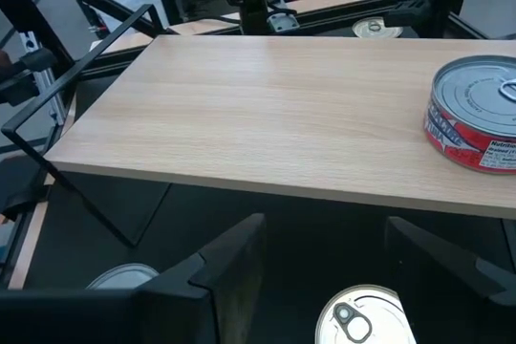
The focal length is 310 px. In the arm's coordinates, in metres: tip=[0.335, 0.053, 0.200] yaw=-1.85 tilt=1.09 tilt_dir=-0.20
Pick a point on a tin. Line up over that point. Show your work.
Tin: pixel (366, 318)
Where the gripper would land: (337, 290)
Error right in the image ≈ 0.018 m
Error up in the image ≈ 0.017 m (as if seen from straight overhead; perspective puts the point's pixel below the landing spot)
Image right, in the arm's axes = (cos(yaw), sin(yaw)) = (cos(-1.85), sin(-1.85)) = (-0.276, -0.961)
Image up, in the arm's axes = (-sin(yaw), cos(yaw)) = (0.961, -0.276)
Move = error right × image right + error up × image up = 0.018 × (-0.276, -0.961) + 0.017 × (0.961, -0.276) = (0.011, -0.022) m
New position = tip + move = (0.335, 0.053) + (0.011, -0.022) = (0.346, 0.031) m
Distance to move = √(0.011² + (-0.022)²) = 0.025 m
Lined up before moving (within 0.02 m)? 0.025 ≥ 0.02, so no
